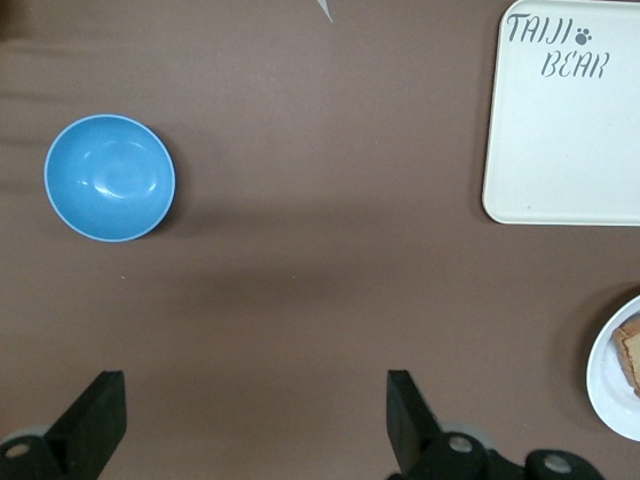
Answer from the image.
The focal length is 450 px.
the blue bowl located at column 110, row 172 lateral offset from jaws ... 7.5 inches to the left
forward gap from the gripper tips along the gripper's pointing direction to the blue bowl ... 13.7 inches
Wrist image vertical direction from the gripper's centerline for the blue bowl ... up
